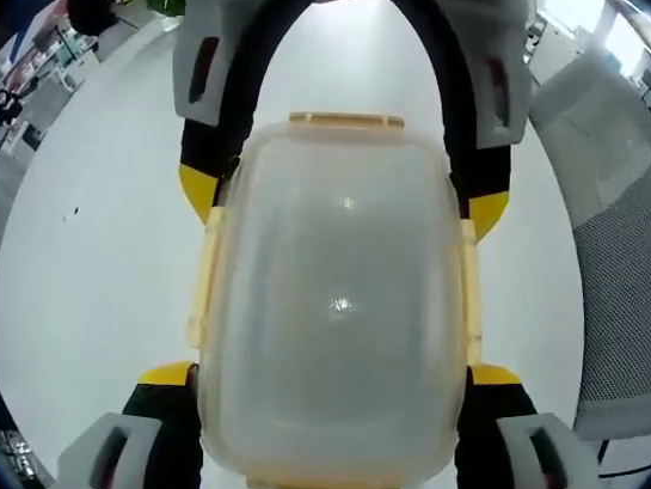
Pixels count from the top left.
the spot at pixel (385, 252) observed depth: 16.0cm.
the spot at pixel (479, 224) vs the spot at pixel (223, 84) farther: The spot at pixel (479, 224).
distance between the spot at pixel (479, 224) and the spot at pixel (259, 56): 11.8cm.
